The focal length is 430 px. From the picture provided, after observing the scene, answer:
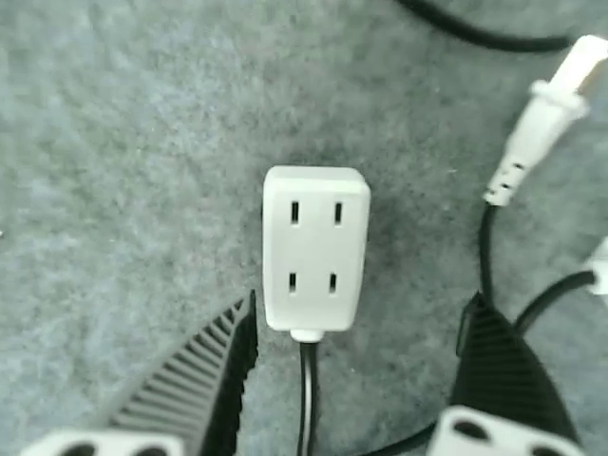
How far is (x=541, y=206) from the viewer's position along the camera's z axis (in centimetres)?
13.4

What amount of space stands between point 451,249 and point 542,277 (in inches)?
1.36

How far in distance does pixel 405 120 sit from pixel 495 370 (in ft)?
0.231

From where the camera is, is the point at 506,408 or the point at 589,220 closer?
the point at 506,408

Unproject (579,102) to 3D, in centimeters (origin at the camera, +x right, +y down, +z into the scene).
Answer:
(7.7, -3.3, 11.7)

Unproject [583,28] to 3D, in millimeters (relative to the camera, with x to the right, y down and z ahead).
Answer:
(80, -54, 119)

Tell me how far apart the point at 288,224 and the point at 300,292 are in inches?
0.73

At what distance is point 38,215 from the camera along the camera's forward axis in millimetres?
129

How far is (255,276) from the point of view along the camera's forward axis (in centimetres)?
13.3

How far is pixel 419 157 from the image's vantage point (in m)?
0.127

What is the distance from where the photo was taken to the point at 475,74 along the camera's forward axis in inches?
4.81

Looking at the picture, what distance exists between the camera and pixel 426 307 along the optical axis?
0.137 m

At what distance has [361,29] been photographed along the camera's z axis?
0.389ft

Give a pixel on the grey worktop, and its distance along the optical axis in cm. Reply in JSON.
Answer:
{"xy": [113, 142], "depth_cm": 12.4}

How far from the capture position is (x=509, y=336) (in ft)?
0.325

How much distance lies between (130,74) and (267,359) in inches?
3.75

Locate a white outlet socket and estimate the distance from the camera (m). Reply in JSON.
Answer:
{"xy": [316, 250], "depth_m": 0.108}

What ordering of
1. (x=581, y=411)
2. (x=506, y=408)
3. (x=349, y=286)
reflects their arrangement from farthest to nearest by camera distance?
(x=581, y=411)
(x=349, y=286)
(x=506, y=408)

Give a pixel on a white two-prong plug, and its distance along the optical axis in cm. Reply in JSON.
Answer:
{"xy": [536, 123], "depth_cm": 12.1}

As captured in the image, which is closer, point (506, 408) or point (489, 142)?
point (506, 408)
